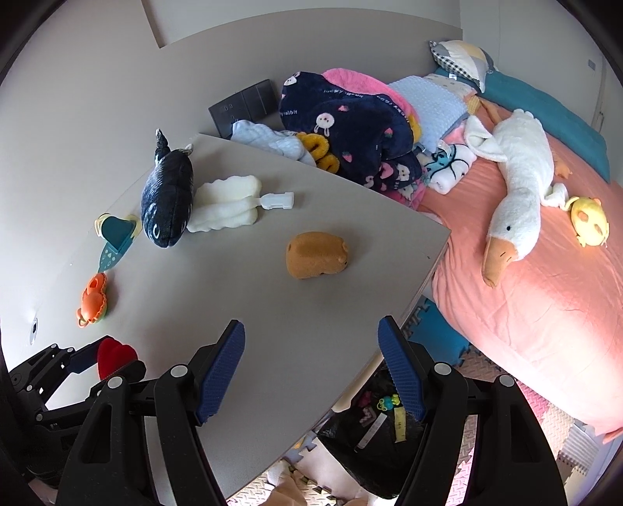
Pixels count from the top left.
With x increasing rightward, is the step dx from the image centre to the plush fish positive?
No.
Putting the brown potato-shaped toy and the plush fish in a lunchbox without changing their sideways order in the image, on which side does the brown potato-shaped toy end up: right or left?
Right.
